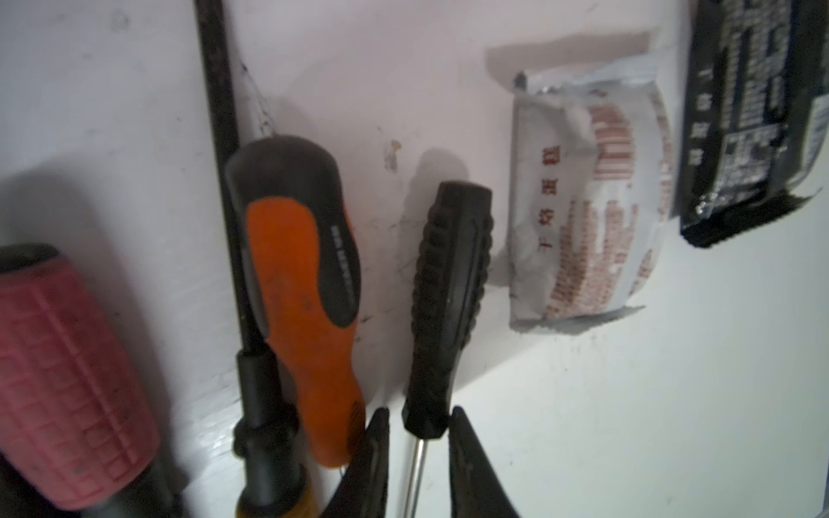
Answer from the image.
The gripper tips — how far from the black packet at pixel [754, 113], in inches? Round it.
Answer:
About 5 inches from the black packet at pixel [754, 113].
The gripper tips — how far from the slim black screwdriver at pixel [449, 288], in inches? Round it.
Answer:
About 2 inches from the slim black screwdriver at pixel [449, 288].
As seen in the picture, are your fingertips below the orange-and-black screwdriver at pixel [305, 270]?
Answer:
Yes.
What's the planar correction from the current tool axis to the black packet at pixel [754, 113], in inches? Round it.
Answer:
To line the gripper up with the black packet at pixel [754, 113] in its own frame, it should move 4 inches to the right and 3 inches up.
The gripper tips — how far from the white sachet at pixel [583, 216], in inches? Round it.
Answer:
About 3 inches from the white sachet at pixel [583, 216].
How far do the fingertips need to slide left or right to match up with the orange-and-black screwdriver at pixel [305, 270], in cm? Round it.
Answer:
Probably 2 centimeters to the left.
